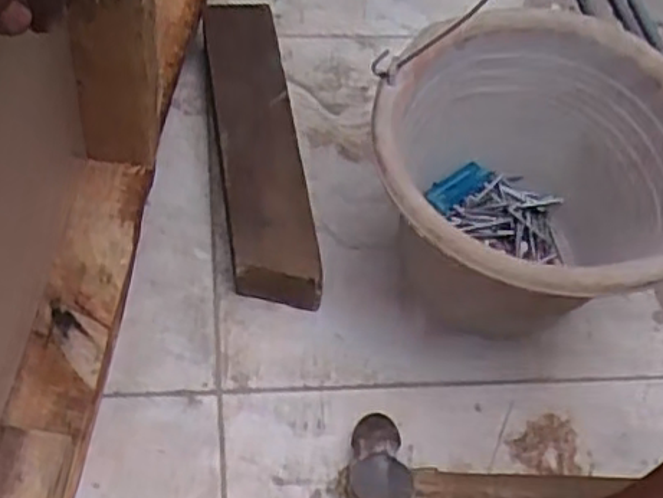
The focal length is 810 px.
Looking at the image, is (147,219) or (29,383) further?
(147,219)

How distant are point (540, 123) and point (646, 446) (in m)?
0.261

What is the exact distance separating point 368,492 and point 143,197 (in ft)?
0.974

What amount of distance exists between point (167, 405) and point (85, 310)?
93 millimetres

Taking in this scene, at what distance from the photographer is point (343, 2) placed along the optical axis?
2.918 ft

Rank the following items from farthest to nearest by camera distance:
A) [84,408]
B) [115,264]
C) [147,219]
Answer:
1. [147,219]
2. [115,264]
3. [84,408]

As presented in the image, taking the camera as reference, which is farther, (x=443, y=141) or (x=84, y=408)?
(x=443, y=141)

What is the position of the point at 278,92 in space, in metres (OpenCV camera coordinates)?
(-0.048, -0.140, 0.729)

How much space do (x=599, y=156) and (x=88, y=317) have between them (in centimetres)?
41.9

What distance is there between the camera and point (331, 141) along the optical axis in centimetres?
75.6

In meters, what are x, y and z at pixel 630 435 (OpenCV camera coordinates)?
(0.224, 0.141, 0.626)

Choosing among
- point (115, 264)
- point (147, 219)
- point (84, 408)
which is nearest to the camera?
point (84, 408)

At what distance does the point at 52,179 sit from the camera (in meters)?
0.626

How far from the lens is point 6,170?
601 millimetres

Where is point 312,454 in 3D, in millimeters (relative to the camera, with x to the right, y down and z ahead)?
(-14, 148, 582)

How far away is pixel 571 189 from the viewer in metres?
0.696

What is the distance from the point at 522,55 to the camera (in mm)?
642

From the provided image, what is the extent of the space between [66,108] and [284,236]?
0.194 meters

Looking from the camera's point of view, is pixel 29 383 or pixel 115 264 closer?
pixel 29 383

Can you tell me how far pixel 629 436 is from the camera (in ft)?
2.052

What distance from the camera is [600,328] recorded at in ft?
2.208

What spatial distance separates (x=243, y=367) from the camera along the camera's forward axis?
61.9cm

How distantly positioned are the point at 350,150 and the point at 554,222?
19.2 centimetres
